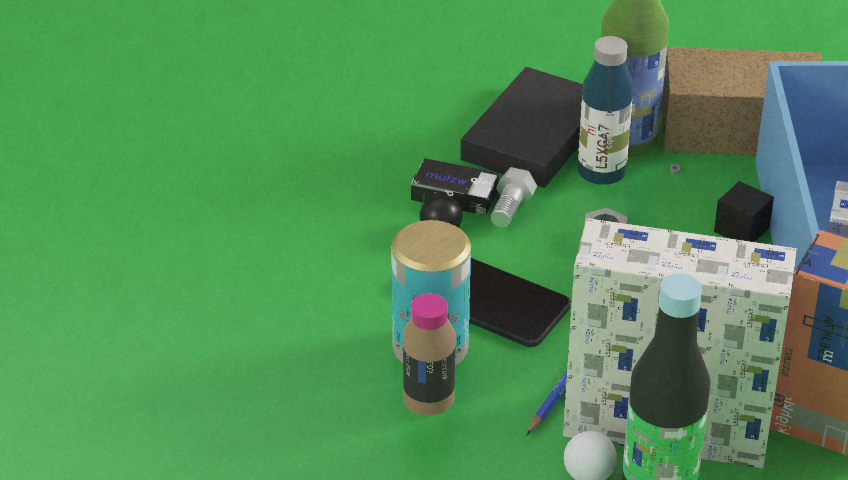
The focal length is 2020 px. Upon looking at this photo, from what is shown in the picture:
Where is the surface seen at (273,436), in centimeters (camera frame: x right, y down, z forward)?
(-12.5, 16.3, 167.6)

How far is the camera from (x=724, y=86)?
194.1 centimetres

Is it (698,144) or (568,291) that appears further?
(698,144)

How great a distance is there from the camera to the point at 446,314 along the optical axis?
1645 mm

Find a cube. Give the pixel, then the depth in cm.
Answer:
(743, 213), 184.6 cm

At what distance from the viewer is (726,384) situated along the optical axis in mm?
1599

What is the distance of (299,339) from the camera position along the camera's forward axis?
1768mm

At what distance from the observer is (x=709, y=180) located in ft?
6.37

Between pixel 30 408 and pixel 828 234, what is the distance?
2.221 feet

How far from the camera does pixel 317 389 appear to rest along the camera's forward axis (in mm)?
1720

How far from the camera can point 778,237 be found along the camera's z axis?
1.84m

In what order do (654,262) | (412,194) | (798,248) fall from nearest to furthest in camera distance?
(654,262) < (798,248) < (412,194)

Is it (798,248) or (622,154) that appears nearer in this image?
(798,248)

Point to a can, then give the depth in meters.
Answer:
(431,271), 1.657 meters

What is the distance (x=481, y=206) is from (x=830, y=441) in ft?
1.36

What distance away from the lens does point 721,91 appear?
1.94 meters

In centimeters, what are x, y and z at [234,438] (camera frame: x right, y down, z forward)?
(-15.7, 16.5, 167.4)

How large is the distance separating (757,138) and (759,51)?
0.09m

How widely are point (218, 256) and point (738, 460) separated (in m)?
0.52
